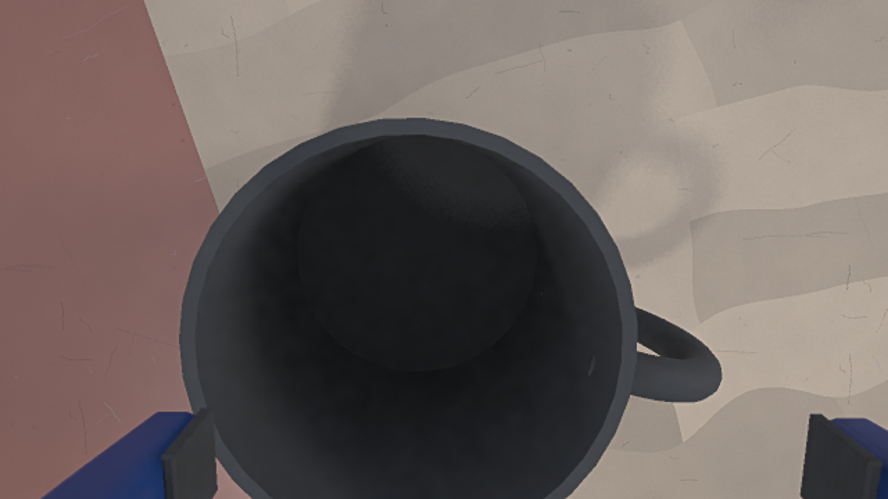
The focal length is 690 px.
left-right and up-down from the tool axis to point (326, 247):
2.0 inches to the left, 0.1 inches up
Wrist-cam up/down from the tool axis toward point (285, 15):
up
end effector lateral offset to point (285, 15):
2.5 inches to the left
